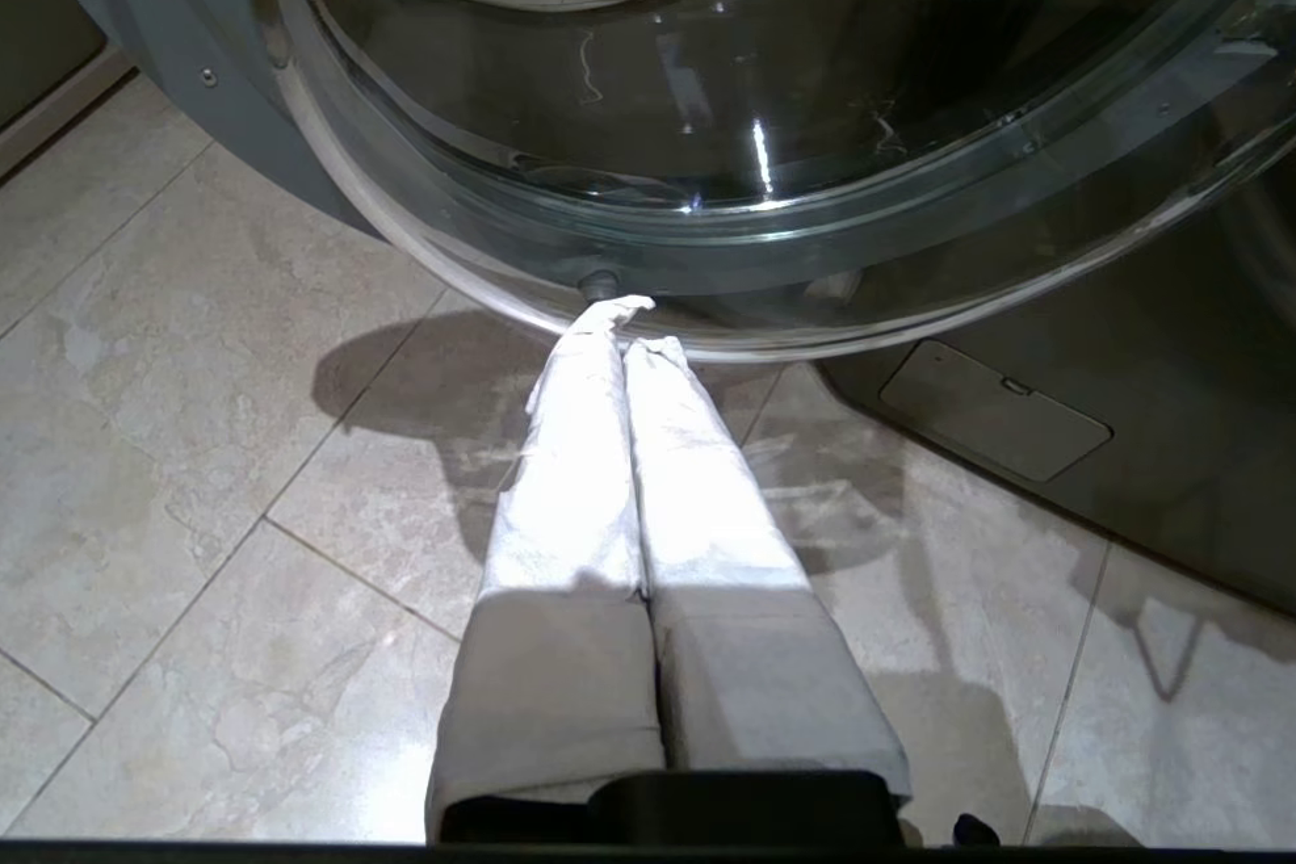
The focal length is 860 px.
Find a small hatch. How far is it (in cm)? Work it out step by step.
Pixel: (993, 412)
Opposite edges: (896, 371), (1075, 461)
Size in pixels = sqrt((1075 - 896)^2 + (461 - 371)^2) = 200 px
True size: about 16.0 cm
Depth = focal length * true size / size in pixels = 860 * 16.0 / 200 = 68.8 cm
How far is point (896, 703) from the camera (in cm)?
69.6
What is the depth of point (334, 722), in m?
0.68
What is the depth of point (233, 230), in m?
0.91
